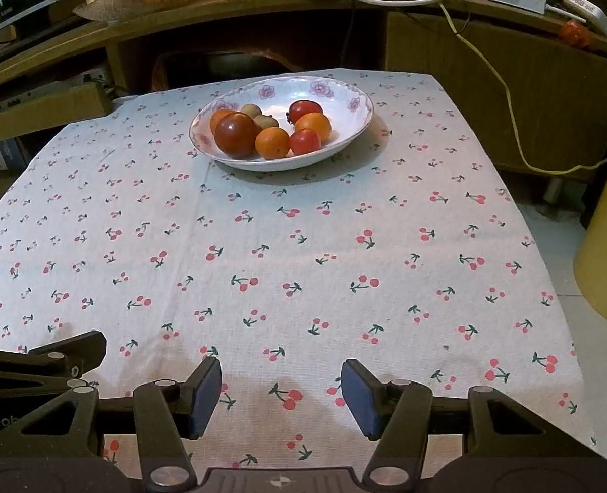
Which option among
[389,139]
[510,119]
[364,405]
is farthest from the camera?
[510,119]

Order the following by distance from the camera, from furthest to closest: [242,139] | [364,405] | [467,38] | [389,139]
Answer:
[467,38] > [389,139] > [242,139] > [364,405]

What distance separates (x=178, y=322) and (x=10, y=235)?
9.94 inches

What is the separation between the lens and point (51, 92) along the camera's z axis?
0.494 metres

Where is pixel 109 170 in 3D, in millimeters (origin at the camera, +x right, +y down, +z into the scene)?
(-215, -88, 373)

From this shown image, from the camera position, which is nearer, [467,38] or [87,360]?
[87,360]

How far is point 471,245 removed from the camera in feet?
0.830

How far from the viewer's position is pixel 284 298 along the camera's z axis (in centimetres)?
23.9

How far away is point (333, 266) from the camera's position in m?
0.253

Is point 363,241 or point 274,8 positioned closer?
point 363,241

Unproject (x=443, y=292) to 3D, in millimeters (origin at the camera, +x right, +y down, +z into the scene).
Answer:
(91, 28, 229)

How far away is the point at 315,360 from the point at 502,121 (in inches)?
19.65

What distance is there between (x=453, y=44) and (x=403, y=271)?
387 millimetres

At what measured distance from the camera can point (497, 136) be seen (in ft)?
1.727

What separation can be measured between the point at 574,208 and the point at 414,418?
84.2 centimetres

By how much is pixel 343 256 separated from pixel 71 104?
500 millimetres

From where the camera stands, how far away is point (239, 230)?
0.287 meters

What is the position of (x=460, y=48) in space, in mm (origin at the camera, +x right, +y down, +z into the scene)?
(223, -281, 441)

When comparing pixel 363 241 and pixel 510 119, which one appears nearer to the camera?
pixel 363 241

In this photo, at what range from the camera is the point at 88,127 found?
1.537 ft

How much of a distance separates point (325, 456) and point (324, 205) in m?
0.191

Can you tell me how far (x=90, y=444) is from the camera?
2.27 inches

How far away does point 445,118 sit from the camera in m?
0.387
